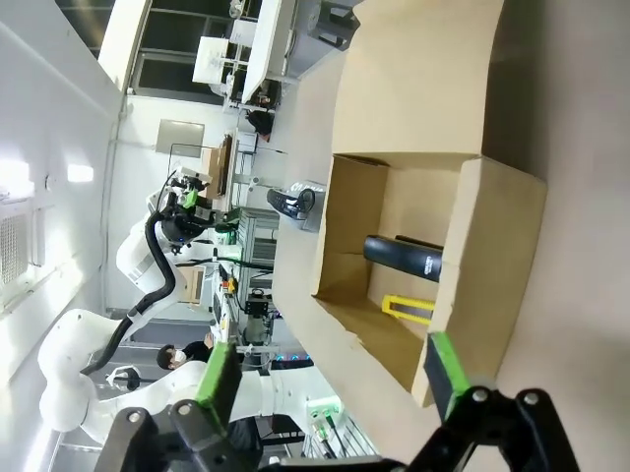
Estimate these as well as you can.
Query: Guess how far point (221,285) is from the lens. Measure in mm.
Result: 2530
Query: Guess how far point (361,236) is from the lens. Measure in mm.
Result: 459
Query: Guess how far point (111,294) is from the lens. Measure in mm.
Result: 5404
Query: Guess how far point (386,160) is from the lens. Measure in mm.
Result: 406
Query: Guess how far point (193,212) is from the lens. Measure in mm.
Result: 639
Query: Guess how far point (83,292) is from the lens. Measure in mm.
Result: 4150
